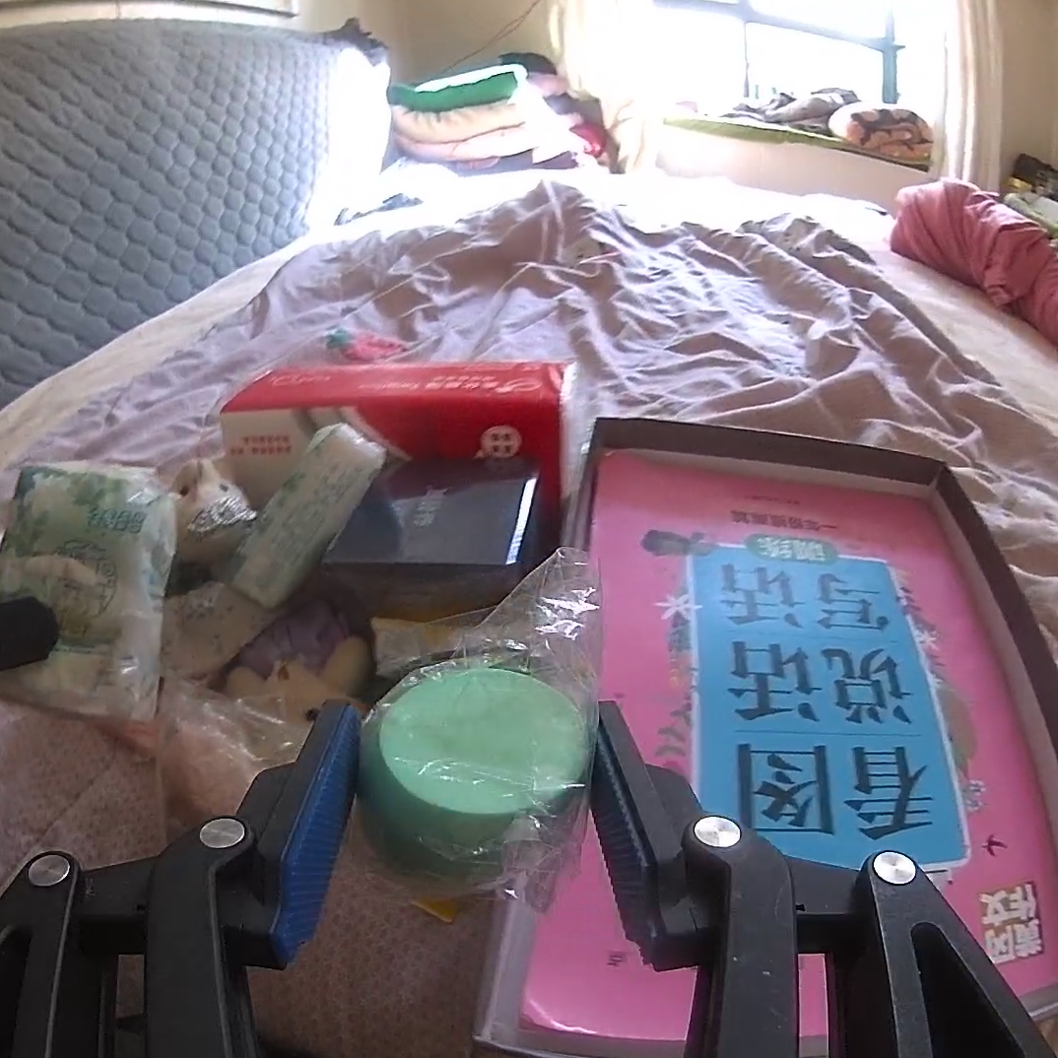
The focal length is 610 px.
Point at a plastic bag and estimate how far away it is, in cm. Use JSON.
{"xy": [474, 779], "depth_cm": 9.6}
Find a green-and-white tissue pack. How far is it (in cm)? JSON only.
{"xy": [91, 535], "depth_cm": 15.6}
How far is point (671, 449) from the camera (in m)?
0.327
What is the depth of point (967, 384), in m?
0.394
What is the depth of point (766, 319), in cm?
55.0
